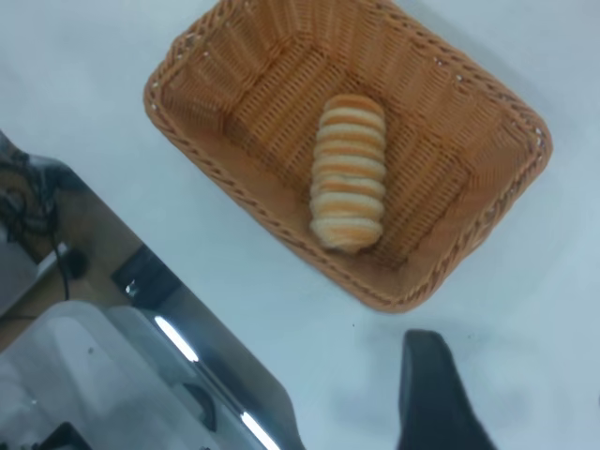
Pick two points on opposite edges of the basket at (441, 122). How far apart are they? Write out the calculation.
True size ≈ 20.4 cm
Edges: (261, 224), (423, 26)
Size in the image = √((423 - 261)² + (224 - 26)²) = 256 px
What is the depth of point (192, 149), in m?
0.46
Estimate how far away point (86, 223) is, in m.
1.42
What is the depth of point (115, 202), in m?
0.57
